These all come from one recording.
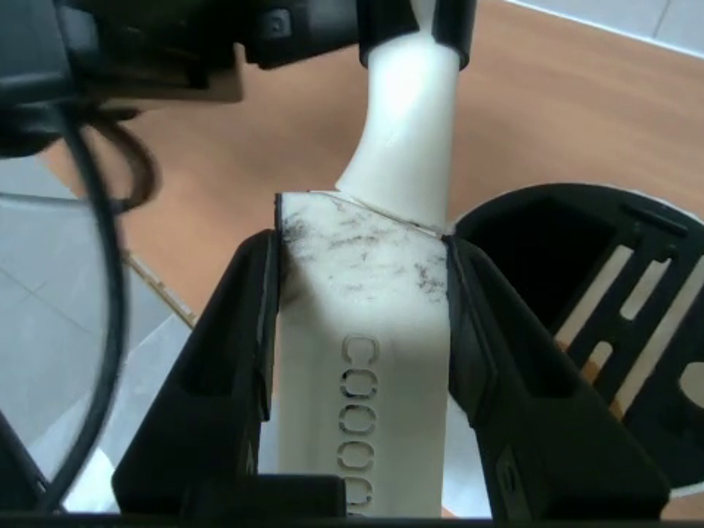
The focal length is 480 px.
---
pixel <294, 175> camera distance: 58 centimetres
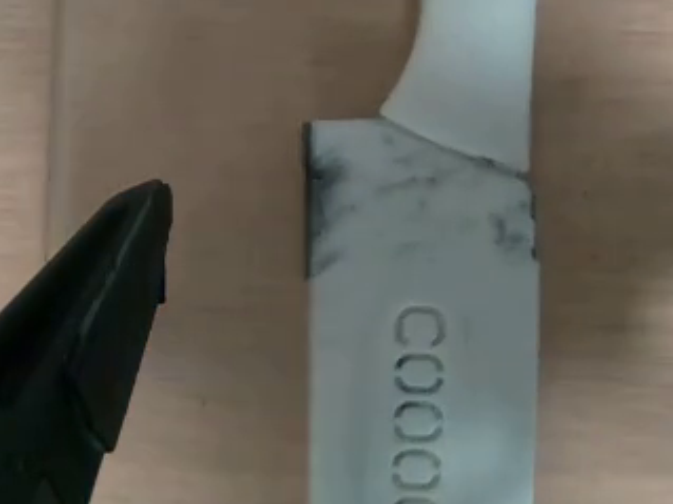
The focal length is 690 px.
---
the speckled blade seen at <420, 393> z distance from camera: 14 centimetres
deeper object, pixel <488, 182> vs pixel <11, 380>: Pixel <488, 182>
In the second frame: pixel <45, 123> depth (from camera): 16 centimetres
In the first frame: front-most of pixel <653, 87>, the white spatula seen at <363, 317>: The white spatula seen at <363, 317>
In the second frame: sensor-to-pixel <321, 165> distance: 14 centimetres
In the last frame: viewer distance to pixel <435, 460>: 14 centimetres
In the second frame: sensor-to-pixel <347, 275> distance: 14 centimetres
